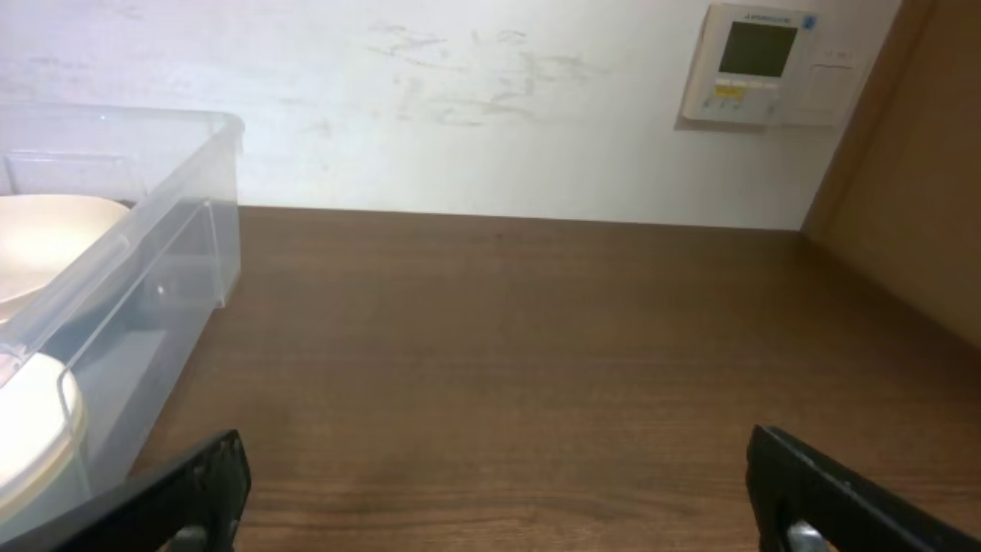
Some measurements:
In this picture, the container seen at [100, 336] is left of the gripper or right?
I'm going with left.
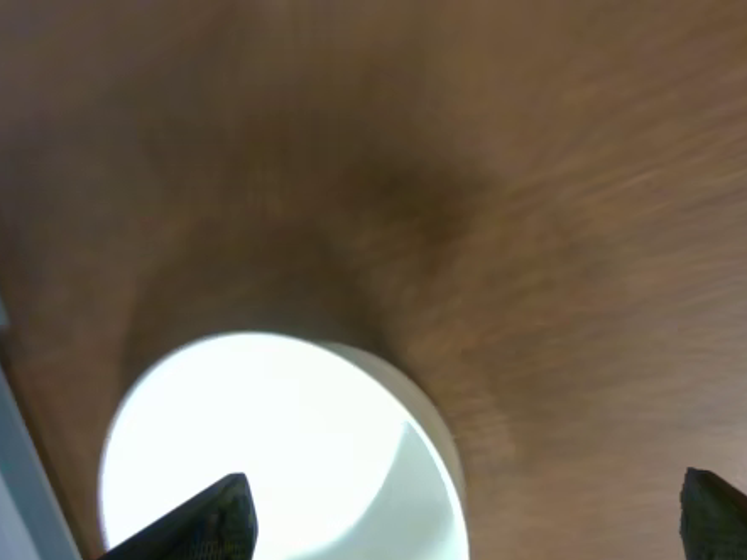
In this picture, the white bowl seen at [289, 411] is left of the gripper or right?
I'm going with left.
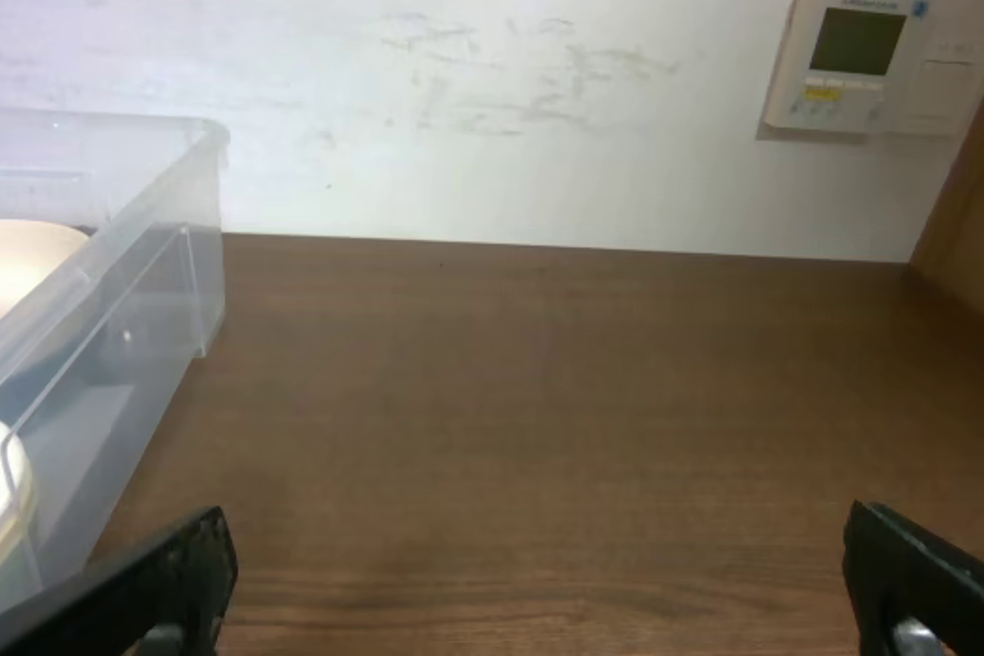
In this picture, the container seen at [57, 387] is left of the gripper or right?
I'm going with left.
